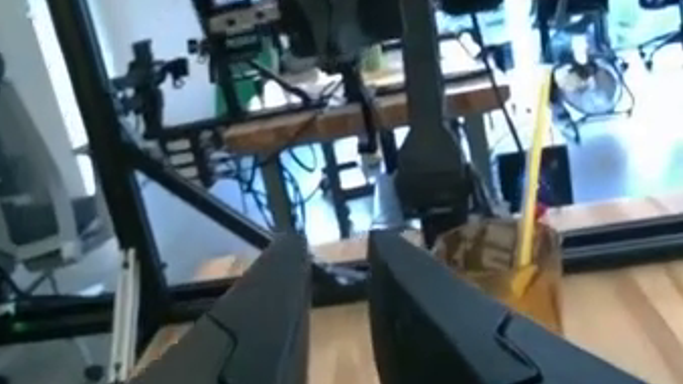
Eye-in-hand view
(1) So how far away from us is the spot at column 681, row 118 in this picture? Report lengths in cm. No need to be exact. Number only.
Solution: 376
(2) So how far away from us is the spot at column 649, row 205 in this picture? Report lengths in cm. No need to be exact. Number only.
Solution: 85
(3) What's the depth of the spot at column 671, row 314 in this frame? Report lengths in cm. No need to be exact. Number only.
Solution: 64
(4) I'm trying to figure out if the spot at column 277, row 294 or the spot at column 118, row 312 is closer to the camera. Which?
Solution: spot at column 277, row 294
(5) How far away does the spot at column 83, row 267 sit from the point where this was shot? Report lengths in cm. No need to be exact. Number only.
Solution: 226
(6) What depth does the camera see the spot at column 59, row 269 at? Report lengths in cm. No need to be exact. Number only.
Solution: 224
